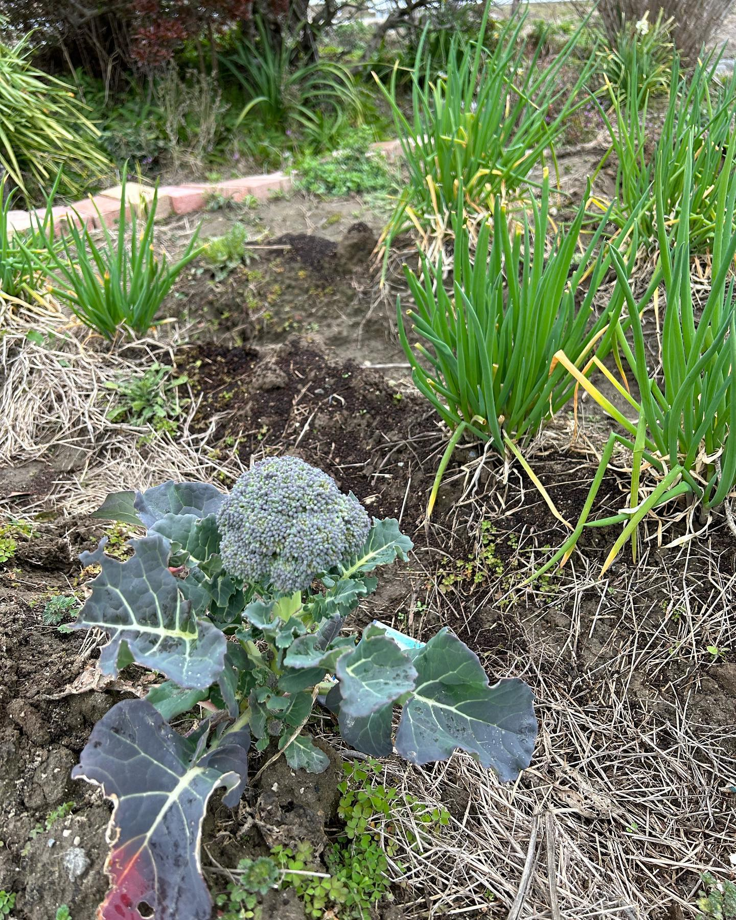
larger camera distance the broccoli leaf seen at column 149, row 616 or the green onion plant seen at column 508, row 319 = green onion plant
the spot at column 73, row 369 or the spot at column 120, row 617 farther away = spot at column 73, row 369
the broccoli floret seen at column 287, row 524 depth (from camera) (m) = 0.693
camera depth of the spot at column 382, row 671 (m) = 0.673
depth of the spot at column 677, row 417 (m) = 0.794
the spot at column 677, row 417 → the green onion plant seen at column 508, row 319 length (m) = 0.198
